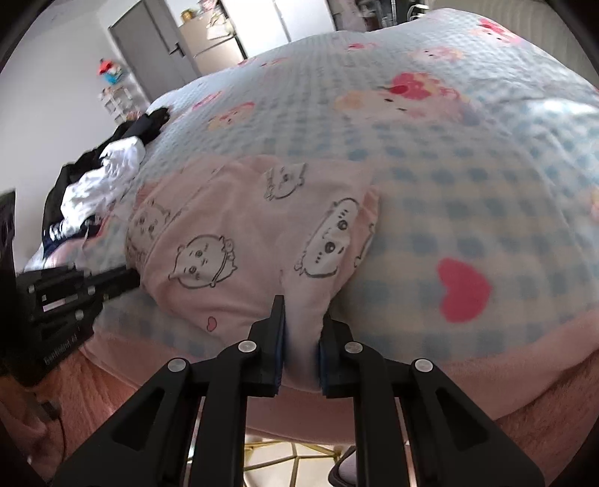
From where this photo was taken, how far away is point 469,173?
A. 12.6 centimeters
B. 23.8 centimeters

A. 12.6 centimeters

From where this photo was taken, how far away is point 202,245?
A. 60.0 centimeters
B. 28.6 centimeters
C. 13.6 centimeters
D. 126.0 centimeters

C. 13.6 centimeters

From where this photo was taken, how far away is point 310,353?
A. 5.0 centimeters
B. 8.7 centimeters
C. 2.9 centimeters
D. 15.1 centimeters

B. 8.7 centimeters

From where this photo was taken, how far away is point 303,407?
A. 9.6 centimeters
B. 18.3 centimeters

A. 9.6 centimeters

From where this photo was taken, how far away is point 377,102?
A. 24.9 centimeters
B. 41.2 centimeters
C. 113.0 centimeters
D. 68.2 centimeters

A. 24.9 centimeters

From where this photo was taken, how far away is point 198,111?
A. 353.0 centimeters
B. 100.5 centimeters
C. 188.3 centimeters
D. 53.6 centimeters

D. 53.6 centimeters

